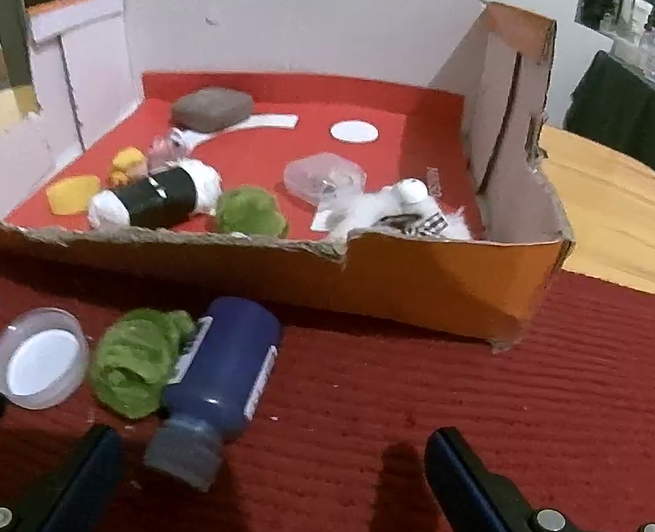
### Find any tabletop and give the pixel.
<614, 399>

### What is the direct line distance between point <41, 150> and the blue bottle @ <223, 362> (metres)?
Approximately 0.21 meters

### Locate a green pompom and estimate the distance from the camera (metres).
<134, 362>, 0.11 meters

